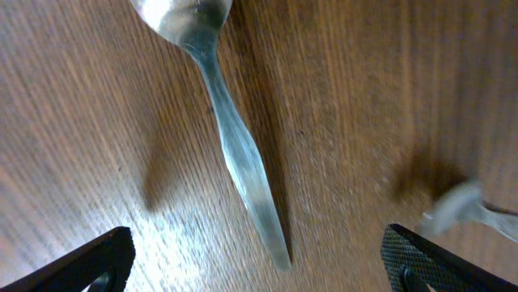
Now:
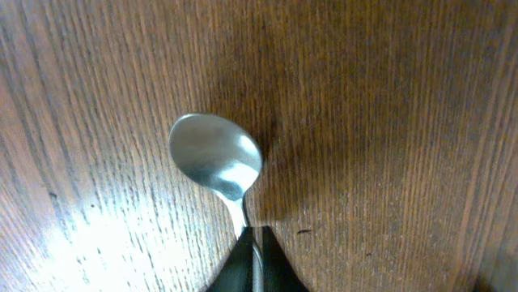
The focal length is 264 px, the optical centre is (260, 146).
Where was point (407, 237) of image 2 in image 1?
[340, 100]
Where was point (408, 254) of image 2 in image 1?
[346, 124]
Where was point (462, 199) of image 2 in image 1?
[395, 37]
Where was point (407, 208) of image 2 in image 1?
[330, 59]
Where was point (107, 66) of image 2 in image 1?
out of view
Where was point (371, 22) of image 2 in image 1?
out of view
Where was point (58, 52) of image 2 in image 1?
out of view
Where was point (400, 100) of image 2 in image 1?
out of view
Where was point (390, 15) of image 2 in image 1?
out of view
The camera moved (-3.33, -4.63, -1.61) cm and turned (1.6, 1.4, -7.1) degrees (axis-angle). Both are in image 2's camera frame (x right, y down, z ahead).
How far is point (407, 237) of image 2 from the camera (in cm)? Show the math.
Same point in image 1: (340, 100)
Lens distortion: small
With the camera's turn undone = (340, 100) rotated by (-1.6, -1.4, 7.1) degrees = (337, 118)
Disparity in y = 118 - 237 = -119 px
Pixels from centre = 118 - 146 = -28 px
Depth = (focal length * move down - pixels from centre * move ahead) / disparity = (264 * (-4.63) - (-28) * (-1.61)) / (-119) = (-1222.32 - 45.08) / (-119) = -1267.4 / (-119) = 10.7 cm
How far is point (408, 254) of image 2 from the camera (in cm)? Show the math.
Same point in image 1: (346, 124)
Lens distortion: small
With the camera's turn undone = (346, 124) rotated by (-1.6, -1.4, 7.1) degrees = (340, 142)
Disparity in y = 142 - 254 = -112 px
Pixels from centre = 142 - 146 = -4 px
Depth = (focal length * move down - pixels from centre * move ahead) / disparity = (264 * (-4.63) - (-4) * (-1.61)) / (-112) = (-1222.32 - 6.44) / (-112) = -1228.76 / (-112) = 11.0 cm
